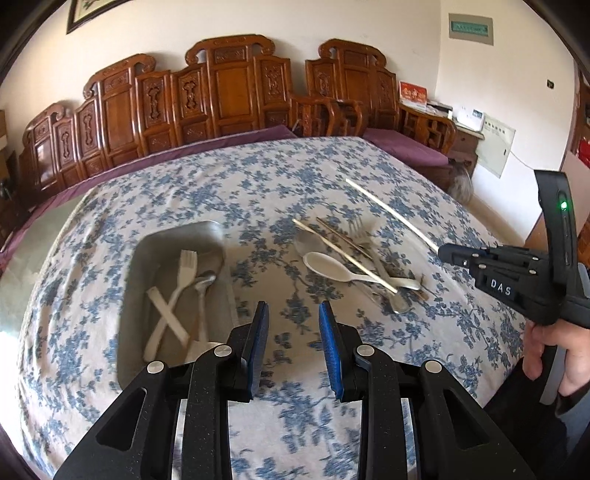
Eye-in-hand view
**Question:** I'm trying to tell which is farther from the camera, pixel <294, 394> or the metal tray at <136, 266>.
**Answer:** metal tray at <136, 266>

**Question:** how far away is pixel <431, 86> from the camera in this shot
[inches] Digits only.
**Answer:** 51.4

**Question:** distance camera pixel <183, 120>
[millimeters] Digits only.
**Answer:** 1013

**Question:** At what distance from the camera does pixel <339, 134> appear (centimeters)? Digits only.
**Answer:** 81.1

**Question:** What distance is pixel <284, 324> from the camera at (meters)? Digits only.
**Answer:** 0.233

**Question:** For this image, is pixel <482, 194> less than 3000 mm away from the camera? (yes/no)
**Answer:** Yes.

